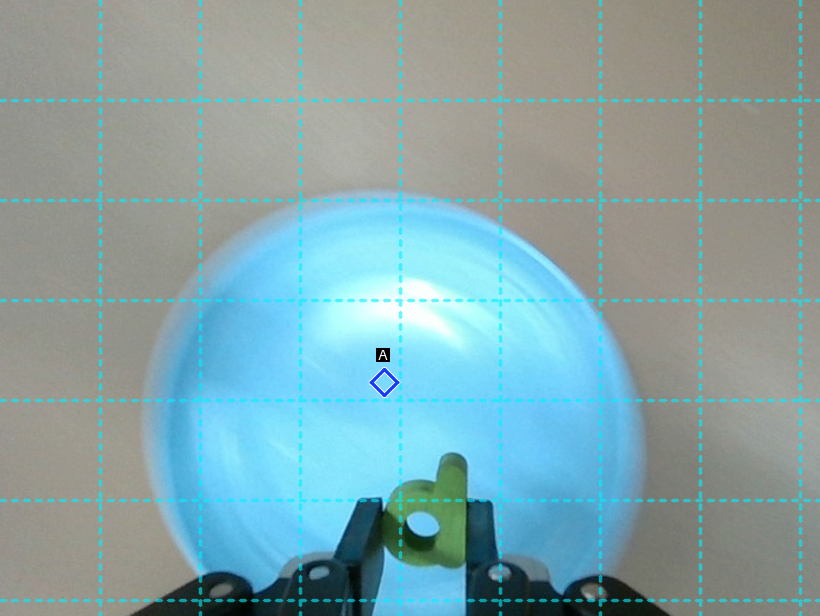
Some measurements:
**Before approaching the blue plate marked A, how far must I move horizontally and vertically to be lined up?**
Left: 22 millimeters / up: 38 millimeters

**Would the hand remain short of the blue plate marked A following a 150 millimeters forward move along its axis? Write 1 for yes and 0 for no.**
0

